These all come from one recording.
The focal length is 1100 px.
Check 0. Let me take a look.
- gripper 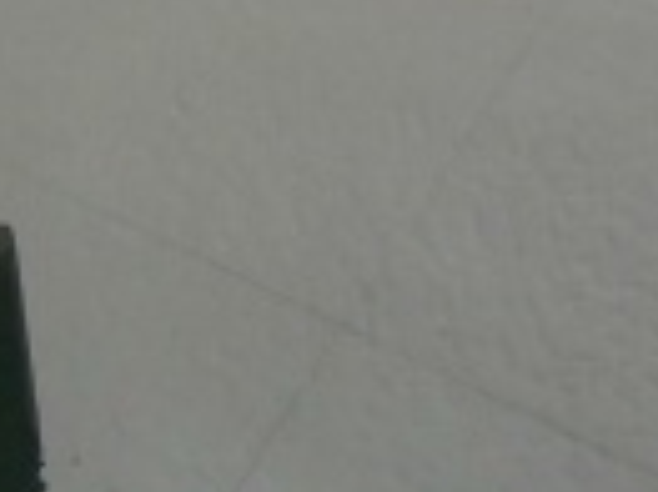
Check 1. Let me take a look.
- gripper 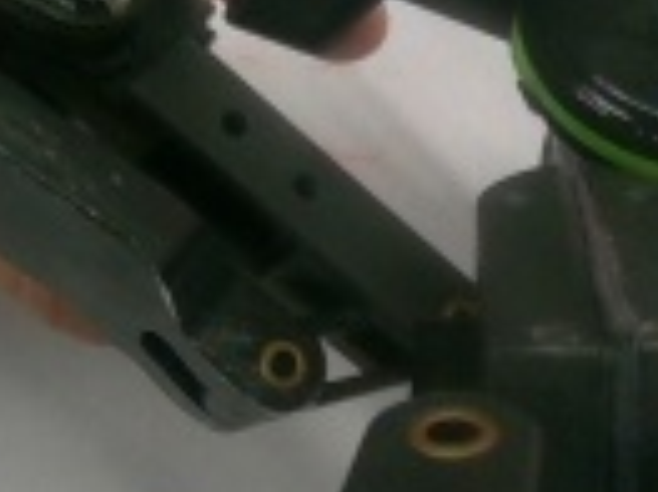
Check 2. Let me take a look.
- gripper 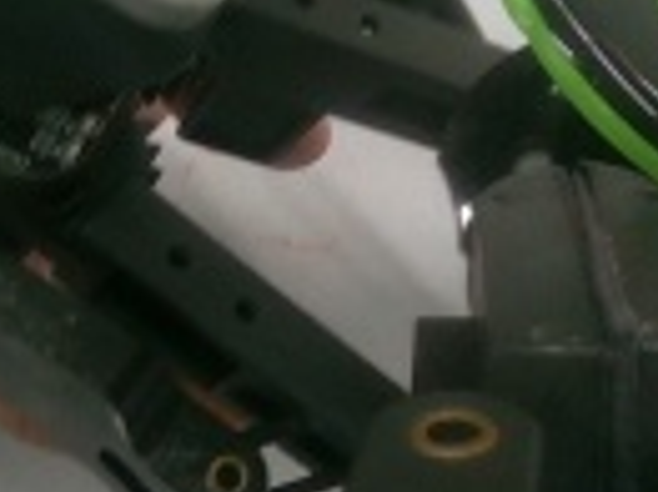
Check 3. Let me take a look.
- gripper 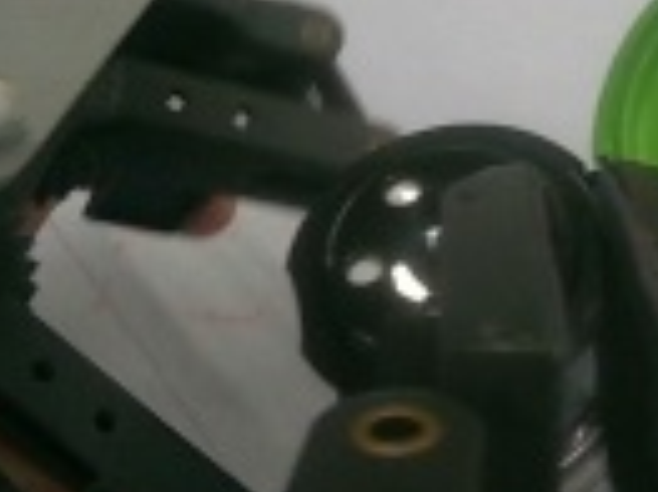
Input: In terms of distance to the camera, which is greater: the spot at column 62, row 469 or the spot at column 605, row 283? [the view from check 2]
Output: The spot at column 62, row 469
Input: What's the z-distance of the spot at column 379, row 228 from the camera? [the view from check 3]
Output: 11.9 cm
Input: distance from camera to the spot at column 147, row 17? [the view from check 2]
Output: 8.1 cm
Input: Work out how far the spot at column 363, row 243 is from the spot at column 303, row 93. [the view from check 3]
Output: 6.4 cm
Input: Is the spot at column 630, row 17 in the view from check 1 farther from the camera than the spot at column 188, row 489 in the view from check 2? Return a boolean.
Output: False
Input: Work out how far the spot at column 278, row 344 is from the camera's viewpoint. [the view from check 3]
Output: 25.1 cm
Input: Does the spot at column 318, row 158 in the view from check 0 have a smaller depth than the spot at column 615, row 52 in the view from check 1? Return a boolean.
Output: False
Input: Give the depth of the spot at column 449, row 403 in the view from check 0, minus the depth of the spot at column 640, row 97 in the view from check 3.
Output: 7.8 cm
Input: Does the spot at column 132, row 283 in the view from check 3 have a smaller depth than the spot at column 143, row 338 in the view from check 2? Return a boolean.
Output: False
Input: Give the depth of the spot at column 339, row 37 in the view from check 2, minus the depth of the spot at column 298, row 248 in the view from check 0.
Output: -7.2 cm
